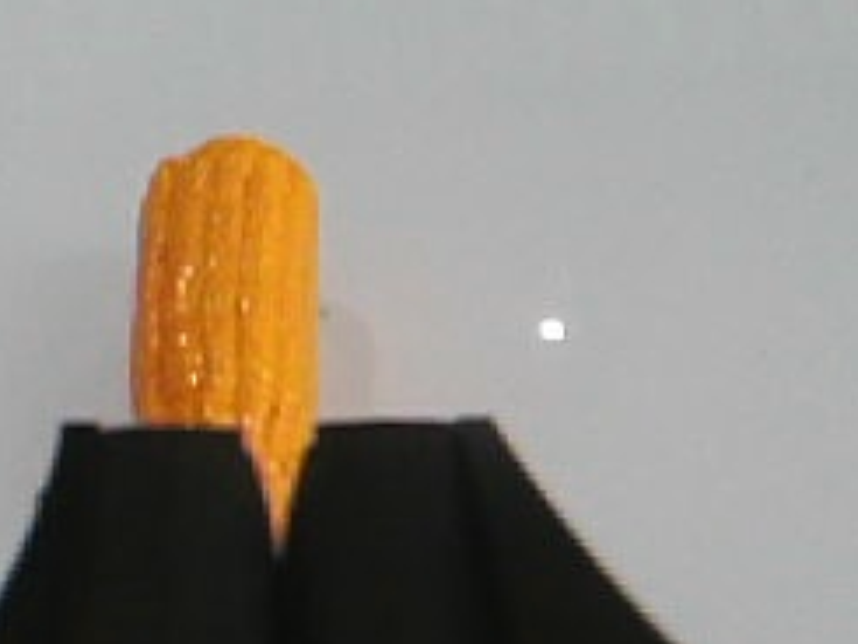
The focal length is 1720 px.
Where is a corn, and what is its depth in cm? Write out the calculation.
Position in the image: (229, 222)
Edge pixels: (134, 337), (316, 337)
Size in the image = 316 - 134 = 182 px
True size ≈ 4.3 cm
Depth = focal length × true size / size in the image = 1720 × 4.3 / 182 = 40.6 cm
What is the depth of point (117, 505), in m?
0.104
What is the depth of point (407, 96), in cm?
55.7
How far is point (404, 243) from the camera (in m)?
0.480
